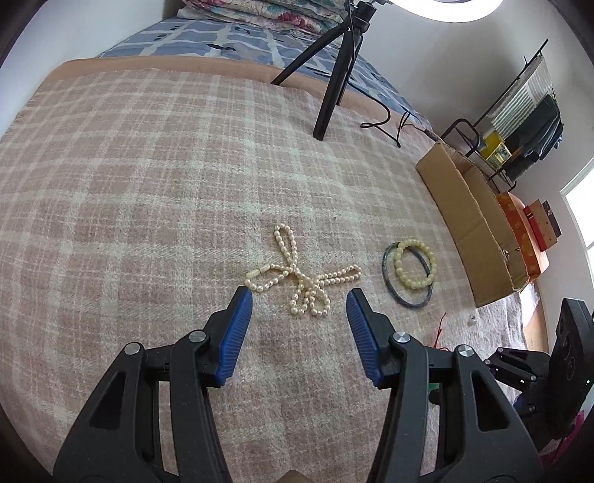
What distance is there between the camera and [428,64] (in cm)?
117.5

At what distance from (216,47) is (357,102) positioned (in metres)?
0.338

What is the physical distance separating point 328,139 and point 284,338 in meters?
0.235

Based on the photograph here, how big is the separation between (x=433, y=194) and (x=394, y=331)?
0.301 m

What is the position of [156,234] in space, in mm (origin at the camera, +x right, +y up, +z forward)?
(-95, 0, 133)

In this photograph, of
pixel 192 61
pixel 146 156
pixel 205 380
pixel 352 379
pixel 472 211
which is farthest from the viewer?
pixel 192 61

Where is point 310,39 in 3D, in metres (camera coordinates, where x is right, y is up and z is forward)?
(0.052, 0.836, 0.720)

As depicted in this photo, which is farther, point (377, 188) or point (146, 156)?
point (377, 188)

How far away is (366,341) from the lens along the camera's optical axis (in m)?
0.082

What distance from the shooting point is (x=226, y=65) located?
0.289 meters

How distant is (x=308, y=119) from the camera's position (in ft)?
0.914

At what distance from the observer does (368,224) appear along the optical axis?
8.48 inches

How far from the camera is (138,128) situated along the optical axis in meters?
0.166

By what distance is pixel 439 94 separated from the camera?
4.650ft

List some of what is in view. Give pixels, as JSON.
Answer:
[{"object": "dark bangle", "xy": [406, 302]}, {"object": "ring-light tripod", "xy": [332, 81]}, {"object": "tangled pearl necklace", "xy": [303, 280]}, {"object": "yellow bead bracelet", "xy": [414, 263]}]

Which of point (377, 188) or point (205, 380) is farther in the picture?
point (377, 188)

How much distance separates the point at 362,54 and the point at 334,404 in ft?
5.740

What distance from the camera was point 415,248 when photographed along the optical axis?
0.753 ft
